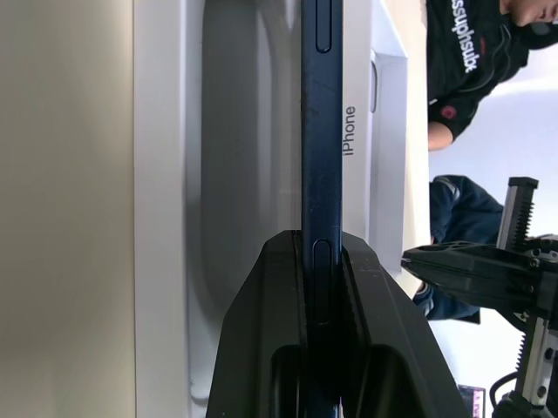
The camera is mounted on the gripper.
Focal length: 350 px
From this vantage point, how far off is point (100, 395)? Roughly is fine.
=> 4in
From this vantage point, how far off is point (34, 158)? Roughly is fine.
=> 3in
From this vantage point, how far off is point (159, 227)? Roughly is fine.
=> 4in
